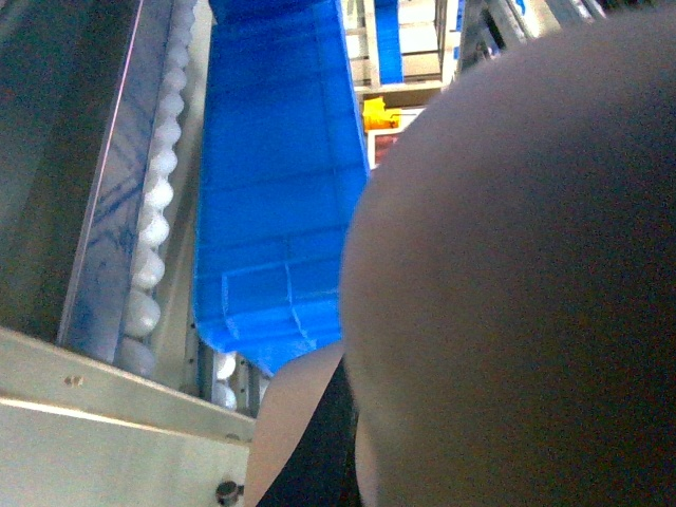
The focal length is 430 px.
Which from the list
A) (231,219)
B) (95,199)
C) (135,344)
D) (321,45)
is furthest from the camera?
(321,45)

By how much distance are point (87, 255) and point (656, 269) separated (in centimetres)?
23.3

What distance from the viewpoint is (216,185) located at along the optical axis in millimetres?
391

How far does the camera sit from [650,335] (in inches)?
1.73

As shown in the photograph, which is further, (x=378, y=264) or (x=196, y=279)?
(x=196, y=279)

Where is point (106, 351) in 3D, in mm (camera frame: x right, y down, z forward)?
(-127, 46, 223)

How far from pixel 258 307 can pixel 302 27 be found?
367 millimetres

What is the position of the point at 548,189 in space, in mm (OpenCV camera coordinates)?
(23, -9, 49)

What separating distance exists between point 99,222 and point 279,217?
162mm

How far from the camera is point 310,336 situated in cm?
33.1

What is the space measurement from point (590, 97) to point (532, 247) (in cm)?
2.0

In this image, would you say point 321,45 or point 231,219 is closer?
point 231,219

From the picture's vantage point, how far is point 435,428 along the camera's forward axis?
0.05 metres

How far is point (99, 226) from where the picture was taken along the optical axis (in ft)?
0.72

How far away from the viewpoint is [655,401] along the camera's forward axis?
0.04 metres

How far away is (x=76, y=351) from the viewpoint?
7.79 inches

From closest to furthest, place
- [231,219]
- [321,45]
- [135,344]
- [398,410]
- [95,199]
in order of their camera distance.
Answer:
[398,410], [95,199], [135,344], [231,219], [321,45]

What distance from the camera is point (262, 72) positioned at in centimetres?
47.6

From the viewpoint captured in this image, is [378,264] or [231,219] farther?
[231,219]

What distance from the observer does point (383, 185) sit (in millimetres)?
63

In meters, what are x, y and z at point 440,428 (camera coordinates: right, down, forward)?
(0.012, 0.021, 0.053)

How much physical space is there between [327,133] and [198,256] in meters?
0.17
